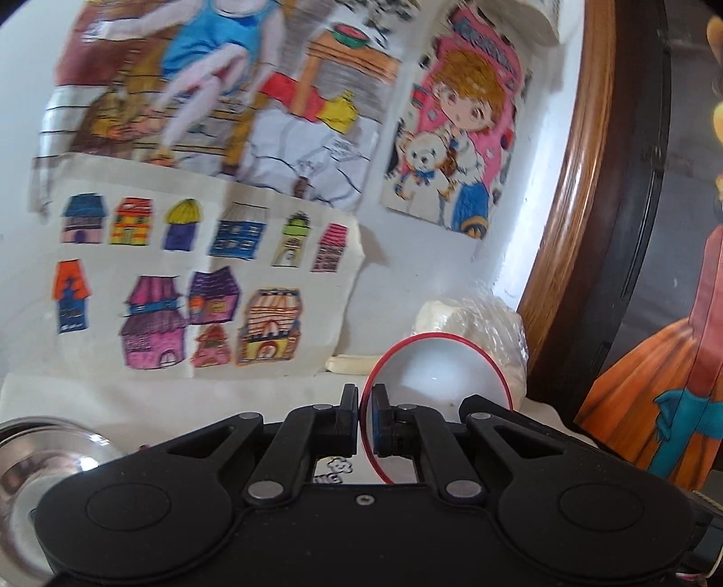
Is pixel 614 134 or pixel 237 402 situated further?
pixel 614 134

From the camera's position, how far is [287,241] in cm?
37.1

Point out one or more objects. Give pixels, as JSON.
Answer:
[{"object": "shiny steel bowl", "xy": [41, 452]}]

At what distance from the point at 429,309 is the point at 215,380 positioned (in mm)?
294

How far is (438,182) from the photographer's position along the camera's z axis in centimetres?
45.9

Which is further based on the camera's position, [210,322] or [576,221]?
[576,221]

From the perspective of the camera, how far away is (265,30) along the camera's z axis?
0.244 meters

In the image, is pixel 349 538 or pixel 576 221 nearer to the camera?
pixel 349 538

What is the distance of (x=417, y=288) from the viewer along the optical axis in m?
0.522

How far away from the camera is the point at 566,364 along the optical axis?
0.704 m

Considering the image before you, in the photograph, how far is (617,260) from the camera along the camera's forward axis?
0.612m

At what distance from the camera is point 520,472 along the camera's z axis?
6.1 cm

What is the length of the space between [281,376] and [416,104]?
0.400m

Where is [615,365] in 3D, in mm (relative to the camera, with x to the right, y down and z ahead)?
(572, 124, 611)

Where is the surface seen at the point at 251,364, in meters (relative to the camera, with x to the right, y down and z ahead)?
(-0.142, 0.066, 0.403)

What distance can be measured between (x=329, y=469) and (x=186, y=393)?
178 mm

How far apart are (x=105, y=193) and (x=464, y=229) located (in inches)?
19.88

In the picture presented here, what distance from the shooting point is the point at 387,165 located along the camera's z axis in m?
0.400
